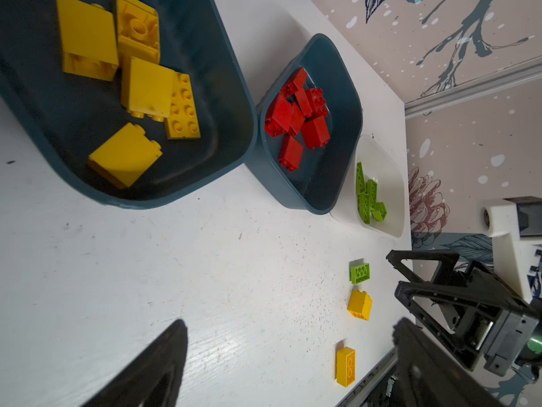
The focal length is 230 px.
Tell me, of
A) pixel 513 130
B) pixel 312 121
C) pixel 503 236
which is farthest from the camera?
pixel 513 130

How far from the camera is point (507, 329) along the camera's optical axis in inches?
6.75

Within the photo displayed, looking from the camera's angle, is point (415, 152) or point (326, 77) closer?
point (326, 77)

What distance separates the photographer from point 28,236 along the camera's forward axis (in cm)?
18.0

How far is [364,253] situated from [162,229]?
42.7 cm

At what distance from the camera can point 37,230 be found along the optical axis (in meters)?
0.183

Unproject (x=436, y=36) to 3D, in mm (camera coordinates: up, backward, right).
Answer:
(383, -520, 408)

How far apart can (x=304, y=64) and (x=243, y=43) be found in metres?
0.114

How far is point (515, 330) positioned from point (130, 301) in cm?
32.9

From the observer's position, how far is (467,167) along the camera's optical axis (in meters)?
0.665

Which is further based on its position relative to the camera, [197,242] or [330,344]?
[330,344]

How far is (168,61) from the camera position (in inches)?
9.74

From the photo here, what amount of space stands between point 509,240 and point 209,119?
32.4 cm

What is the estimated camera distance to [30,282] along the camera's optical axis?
18.0 cm

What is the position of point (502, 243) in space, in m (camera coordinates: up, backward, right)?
(-0.035, -0.200, 0.221)

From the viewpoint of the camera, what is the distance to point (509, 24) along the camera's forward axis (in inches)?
18.59

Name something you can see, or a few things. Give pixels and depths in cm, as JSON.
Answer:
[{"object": "white container", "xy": [399, 182], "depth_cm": 53.1}]

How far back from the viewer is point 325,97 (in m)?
0.418
